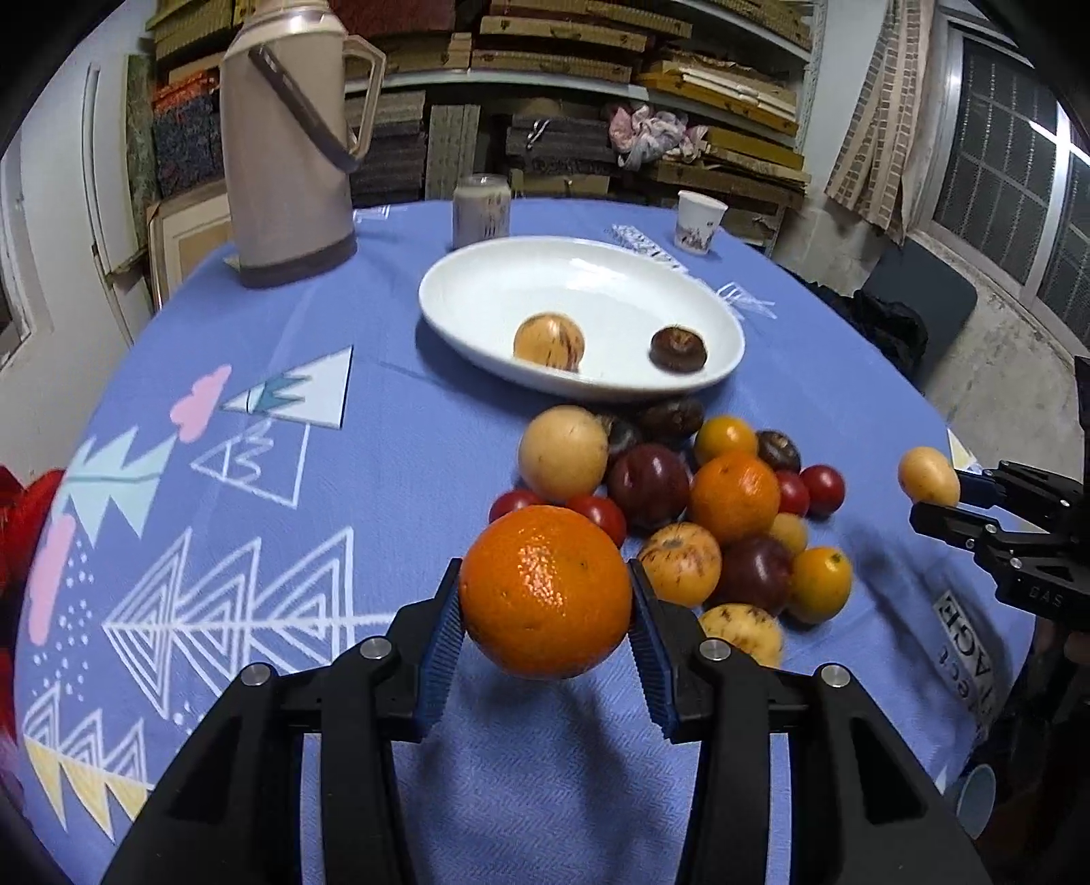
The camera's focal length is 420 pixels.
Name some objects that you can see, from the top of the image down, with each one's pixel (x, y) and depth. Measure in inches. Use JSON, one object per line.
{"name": "metal can", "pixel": [481, 202], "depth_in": 14.8}
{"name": "white paper cup", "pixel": [699, 215], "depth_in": 18.8}
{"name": "white plate", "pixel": [475, 297], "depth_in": 13.0}
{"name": "red cherry tomato", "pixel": [826, 487], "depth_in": 8.2}
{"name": "red cherry tomato", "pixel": [795, 497], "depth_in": 7.9}
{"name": "red cherry tomato", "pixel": [516, 500], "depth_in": 7.2}
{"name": "red cherry tomato", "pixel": [603, 512], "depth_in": 7.1}

